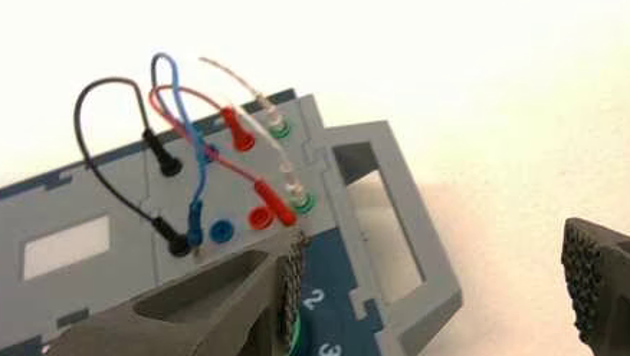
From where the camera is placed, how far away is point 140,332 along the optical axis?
89 millimetres

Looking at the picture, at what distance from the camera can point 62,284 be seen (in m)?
0.352

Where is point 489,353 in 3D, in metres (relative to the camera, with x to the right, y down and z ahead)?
(0.103, 0.103, 0.354)

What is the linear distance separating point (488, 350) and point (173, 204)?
202mm

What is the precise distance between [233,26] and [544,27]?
26.7 cm

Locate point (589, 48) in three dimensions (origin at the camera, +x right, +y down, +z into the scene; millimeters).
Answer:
(218, -104, 457)

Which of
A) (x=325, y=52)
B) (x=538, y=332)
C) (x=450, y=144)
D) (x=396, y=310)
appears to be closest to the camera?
(x=396, y=310)

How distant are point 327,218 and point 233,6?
30.0 cm

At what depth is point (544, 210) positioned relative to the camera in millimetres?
394

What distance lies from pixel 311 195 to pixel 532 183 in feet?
0.540

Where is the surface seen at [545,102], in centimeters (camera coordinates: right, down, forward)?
(17.4, -5.7, 44.0)

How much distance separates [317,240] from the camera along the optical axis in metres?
0.326

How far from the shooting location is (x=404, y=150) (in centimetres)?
44.6

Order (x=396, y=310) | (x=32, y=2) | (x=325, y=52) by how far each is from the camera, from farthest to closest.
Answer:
(x=32, y=2)
(x=325, y=52)
(x=396, y=310)

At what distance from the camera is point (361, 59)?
49.8 cm

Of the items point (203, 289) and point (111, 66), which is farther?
point (111, 66)

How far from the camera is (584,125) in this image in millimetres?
422

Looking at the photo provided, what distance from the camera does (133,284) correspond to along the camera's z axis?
0.340m

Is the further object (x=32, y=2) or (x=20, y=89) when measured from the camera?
(x=32, y=2)

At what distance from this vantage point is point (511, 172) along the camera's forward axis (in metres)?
0.414

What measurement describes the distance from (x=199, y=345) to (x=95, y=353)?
1.3 cm

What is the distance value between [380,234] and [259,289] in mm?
304
